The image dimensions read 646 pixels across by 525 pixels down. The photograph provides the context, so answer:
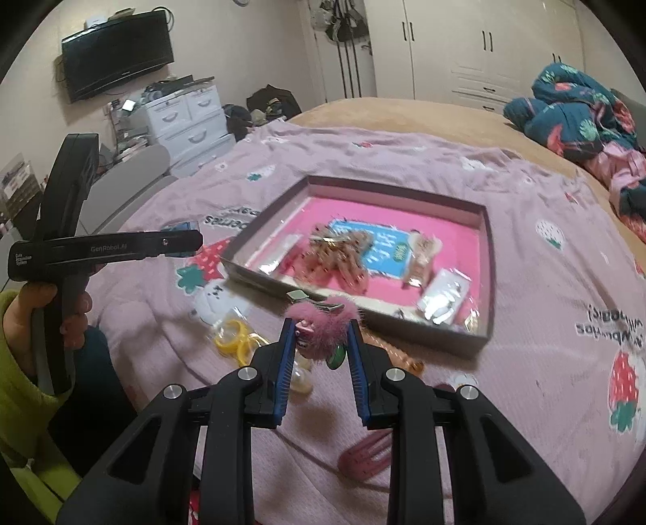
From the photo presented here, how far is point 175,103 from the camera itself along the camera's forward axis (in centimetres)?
101.5

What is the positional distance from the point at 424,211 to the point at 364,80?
3124 millimetres

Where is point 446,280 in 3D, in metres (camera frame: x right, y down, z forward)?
(0.138, 0.016, 0.246)

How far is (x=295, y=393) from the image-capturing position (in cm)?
19.5

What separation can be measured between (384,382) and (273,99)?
2.46 metres

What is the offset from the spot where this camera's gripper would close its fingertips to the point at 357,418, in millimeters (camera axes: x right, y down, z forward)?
(29, 88, 44)

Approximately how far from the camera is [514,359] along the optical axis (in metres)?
0.17

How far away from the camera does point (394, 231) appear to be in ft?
1.08

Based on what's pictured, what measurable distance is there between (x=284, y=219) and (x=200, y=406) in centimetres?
34.3

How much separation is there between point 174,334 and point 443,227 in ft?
1.26

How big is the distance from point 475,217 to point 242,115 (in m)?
1.84

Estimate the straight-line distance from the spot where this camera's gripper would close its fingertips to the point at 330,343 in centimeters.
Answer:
1.3

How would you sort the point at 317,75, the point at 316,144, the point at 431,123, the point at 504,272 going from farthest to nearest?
the point at 317,75
the point at 431,123
the point at 316,144
the point at 504,272

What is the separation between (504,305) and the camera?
0.22m

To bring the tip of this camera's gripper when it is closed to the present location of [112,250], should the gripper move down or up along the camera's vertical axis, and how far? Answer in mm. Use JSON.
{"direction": "up", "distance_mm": 46}

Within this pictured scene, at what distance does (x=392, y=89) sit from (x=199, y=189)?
245.5cm

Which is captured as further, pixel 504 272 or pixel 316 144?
pixel 316 144

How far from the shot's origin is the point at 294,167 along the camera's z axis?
0.49 m

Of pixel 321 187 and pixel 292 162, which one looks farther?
pixel 292 162

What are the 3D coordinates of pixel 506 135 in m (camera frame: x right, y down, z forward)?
(0.794, -0.556, 0.720)

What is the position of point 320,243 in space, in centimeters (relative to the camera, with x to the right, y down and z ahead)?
(0.0, -2.5, 28.7)

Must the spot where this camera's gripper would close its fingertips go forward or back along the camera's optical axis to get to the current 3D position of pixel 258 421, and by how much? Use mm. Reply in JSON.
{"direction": "back", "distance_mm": 67}

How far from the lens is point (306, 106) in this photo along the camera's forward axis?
9.079 feet

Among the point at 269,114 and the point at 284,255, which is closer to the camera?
the point at 284,255

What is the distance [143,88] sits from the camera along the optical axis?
957mm

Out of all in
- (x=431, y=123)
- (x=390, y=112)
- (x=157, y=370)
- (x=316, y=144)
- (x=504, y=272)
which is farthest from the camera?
(x=390, y=112)

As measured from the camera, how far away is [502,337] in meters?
0.19
